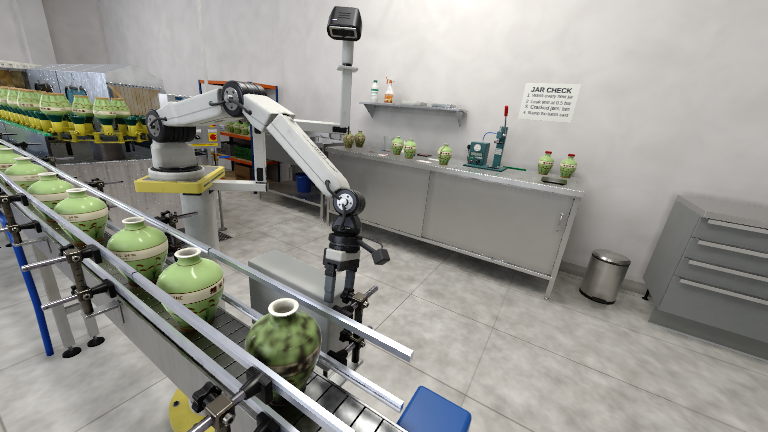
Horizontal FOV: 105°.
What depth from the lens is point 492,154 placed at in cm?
287.3

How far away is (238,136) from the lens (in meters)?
4.169

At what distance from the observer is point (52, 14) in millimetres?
5860

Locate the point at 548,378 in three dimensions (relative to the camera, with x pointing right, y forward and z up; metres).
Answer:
(0.874, 1.564, -0.863)

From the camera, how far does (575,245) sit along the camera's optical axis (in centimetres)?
268.1

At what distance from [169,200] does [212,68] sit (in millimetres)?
3529

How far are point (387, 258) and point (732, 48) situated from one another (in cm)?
293.1

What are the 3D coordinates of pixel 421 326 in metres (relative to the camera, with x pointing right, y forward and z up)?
(0.238, 1.867, -0.701)

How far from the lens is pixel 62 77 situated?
2.712m

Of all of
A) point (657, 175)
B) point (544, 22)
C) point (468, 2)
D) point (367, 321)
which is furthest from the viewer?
point (468, 2)

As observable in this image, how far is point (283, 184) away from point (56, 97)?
230.3 centimetres

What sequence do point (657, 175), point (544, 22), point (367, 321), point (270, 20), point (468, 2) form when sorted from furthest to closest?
point (270, 20) > point (468, 2) > point (544, 22) > point (657, 175) > point (367, 321)

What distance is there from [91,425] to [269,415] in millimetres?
1300

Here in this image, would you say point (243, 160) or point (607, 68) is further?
point (243, 160)

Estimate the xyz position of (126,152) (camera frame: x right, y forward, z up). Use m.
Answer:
(-2.418, 2.765, 0.596)

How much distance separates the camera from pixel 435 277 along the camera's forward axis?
8.085 feet

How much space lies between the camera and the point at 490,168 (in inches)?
98.88

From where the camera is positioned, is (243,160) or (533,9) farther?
(243,160)

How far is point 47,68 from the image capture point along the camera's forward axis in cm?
295.8

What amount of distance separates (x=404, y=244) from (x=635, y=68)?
233.7 centimetres

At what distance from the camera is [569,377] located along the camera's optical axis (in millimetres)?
1583

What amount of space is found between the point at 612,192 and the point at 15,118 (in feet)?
16.307

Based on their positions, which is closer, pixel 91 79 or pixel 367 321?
pixel 367 321
